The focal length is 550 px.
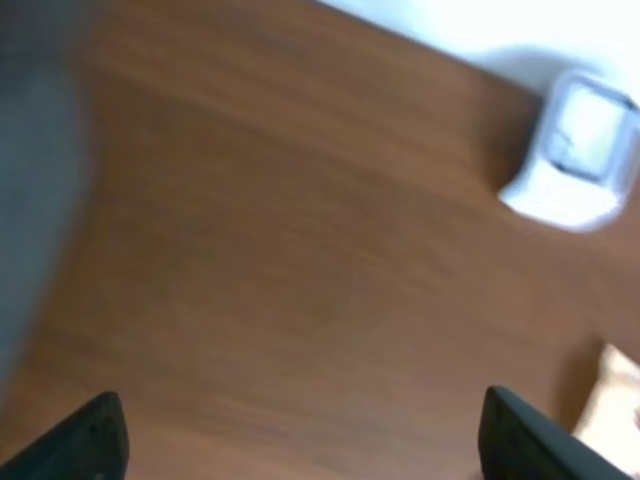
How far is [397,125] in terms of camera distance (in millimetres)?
549

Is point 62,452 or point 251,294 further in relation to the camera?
point 251,294

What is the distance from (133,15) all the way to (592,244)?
514 mm

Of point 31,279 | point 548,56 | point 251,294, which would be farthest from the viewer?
point 548,56

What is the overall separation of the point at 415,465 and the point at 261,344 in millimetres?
176

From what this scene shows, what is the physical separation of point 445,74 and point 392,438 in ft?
1.203

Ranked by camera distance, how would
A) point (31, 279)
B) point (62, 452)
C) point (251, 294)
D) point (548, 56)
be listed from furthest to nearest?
point (548, 56), point (251, 294), point (31, 279), point (62, 452)

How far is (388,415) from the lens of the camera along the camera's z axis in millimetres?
495

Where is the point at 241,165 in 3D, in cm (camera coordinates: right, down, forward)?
(-7.4, -7.0, 50.7)

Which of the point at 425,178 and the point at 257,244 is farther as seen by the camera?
the point at 425,178

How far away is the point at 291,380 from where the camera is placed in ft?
1.583

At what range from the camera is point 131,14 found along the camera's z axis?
510 mm

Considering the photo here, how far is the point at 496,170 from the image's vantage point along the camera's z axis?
22.17 inches

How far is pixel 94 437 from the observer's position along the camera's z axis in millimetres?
81

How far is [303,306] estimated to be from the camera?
49.6 centimetres

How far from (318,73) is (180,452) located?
1.220ft

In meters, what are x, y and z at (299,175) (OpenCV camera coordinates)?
(-0.019, -0.062, 0.518)

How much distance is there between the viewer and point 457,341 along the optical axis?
1.711ft

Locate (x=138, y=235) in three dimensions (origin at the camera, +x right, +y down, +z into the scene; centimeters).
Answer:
(-16.0, -0.4, 47.6)

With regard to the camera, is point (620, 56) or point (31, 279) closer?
point (31, 279)

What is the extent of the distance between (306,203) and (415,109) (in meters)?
0.154

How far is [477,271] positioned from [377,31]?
267 mm

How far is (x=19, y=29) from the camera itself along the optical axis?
0.459 metres
